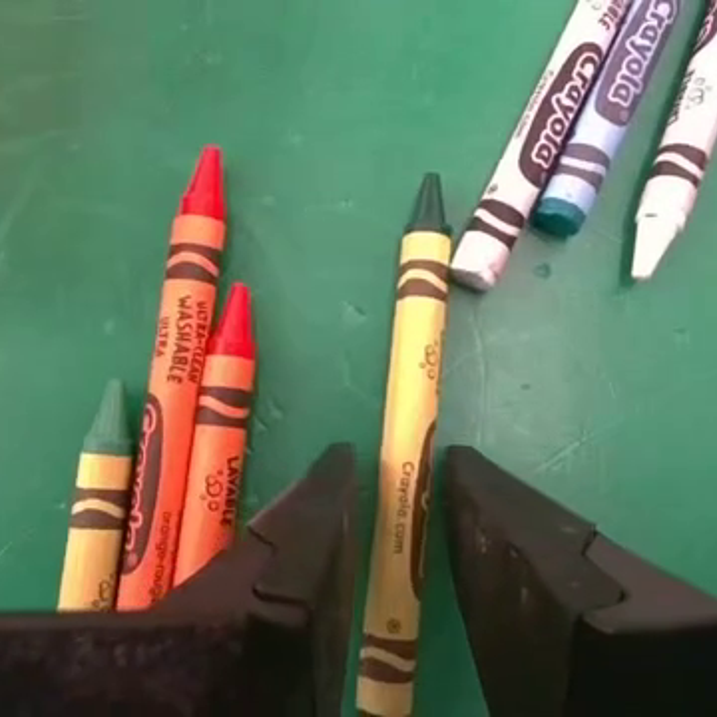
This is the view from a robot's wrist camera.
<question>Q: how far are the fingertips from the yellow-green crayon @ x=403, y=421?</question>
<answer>Roughly 11 mm</answer>
